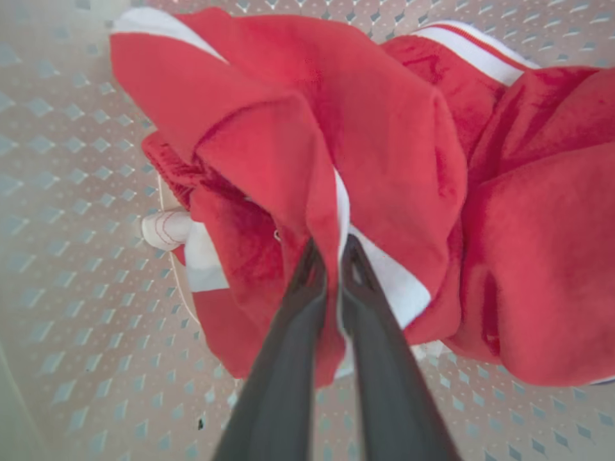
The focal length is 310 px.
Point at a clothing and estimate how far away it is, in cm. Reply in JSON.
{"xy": [539, 189], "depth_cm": 10.2}
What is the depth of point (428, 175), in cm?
9.5
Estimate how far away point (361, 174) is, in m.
0.101
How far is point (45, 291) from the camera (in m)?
0.102
